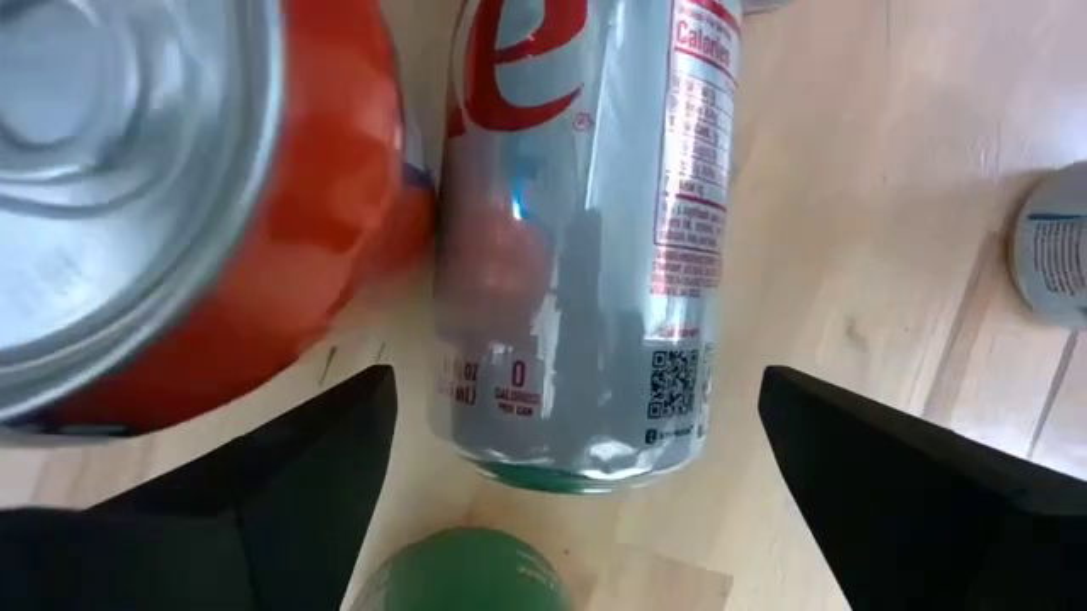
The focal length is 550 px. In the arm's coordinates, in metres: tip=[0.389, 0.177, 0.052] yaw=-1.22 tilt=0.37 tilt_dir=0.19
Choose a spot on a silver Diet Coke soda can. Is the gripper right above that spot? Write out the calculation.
Silver Diet Coke soda can: pixel (580, 255)
Where the gripper would land: (594, 395)
Offset right in the image ~ -0.004 m
Offset up in the image ~ 0.026 m
Image right, in the arm's axes = (cos(yaw), sin(yaw)) = (cos(-1.22), sin(-1.22)) = (0.344, -0.939)
Image up, in the arm's axes = (-sin(yaw), cos(yaw)) = (0.939, 0.344)
Move = offset right * image right + offset up * image up = -0.004 * (0.344, -0.939) + 0.026 * (0.939, 0.344) = (0.023, 0.013) m
Goal = tip + move = (0.389, 0.177) + (0.023, 0.013) = (0.412, 0.190) m
Length of the move = sqrt(0.023**2 + 0.013**2) = 0.026 m
Lined up (within 0.02 m)? 0.026 >= 0.02, so no
